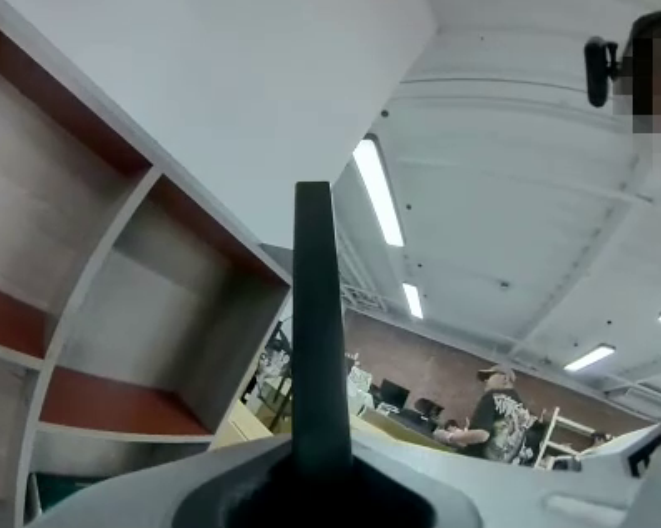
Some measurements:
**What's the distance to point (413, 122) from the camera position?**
Approximately 173.2 cm.

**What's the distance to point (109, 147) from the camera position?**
Approximately 19.9 cm.

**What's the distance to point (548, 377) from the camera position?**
Approximately 349.8 cm.

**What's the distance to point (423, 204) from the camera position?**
Approximately 240.2 cm.

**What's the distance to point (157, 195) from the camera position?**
Approximately 27.7 cm.

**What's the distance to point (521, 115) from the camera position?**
Approximately 127.5 cm.

